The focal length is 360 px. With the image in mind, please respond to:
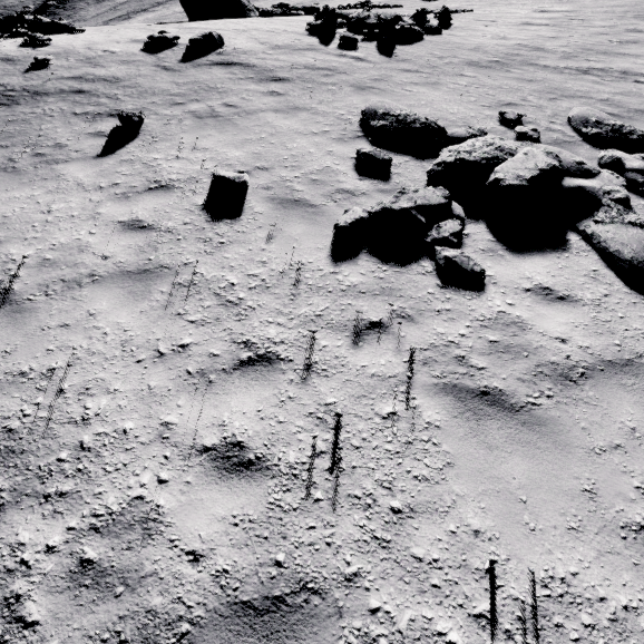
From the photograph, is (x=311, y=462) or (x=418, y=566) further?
(x=311, y=462)

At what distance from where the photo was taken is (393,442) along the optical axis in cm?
325

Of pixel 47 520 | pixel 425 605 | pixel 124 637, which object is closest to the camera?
pixel 124 637

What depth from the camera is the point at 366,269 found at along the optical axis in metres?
4.82

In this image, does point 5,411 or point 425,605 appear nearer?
point 425,605

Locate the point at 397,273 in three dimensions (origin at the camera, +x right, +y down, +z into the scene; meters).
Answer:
(1.01, -0.64, 4.75)

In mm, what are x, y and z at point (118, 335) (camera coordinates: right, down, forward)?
(-2327, 167, 4134)

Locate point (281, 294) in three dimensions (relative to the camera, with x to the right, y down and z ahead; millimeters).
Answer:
(-510, -339, 4540)

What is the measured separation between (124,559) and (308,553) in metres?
1.39

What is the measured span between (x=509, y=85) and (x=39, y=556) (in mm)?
13170

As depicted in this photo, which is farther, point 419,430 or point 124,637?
point 419,430

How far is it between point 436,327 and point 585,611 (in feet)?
8.81

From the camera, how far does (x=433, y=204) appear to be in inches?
211

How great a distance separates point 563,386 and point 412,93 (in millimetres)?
8703

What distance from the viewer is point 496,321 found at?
4.20 meters

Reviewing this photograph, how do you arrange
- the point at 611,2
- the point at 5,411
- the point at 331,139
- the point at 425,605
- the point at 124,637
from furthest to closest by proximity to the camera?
the point at 611,2 → the point at 331,139 → the point at 5,411 → the point at 425,605 → the point at 124,637

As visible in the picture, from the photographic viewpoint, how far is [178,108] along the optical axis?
8.71 meters

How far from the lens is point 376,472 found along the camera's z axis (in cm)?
308

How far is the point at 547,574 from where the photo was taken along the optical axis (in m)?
2.63

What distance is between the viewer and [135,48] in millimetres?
12097

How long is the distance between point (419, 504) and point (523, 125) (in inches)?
345

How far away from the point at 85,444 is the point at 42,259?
317 cm

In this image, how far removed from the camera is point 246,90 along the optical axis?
30.5ft
